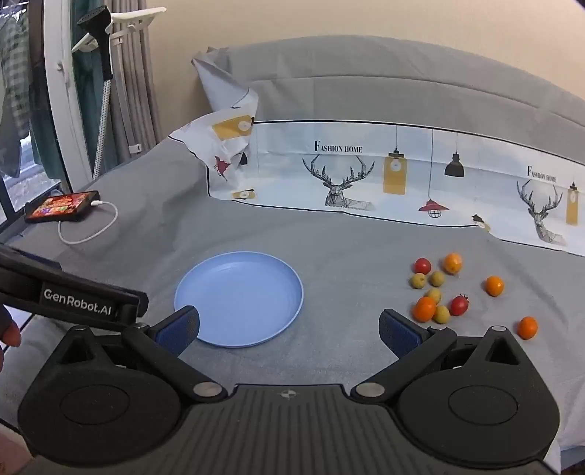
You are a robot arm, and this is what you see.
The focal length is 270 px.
point (92, 182) vs point (461, 318), which is further away
Point (92, 182).
point (266, 334) vs point (349, 19), which is further away
Point (349, 19).
point (445, 39) vs point (433, 348), which is further away
Point (445, 39).
For the log: distance between point (193, 244) and point (92, 182)? A rough figure will do.
263 millimetres.
In this picture, how far from the camera is point (193, 244)? A rough figure will do.
540 millimetres.
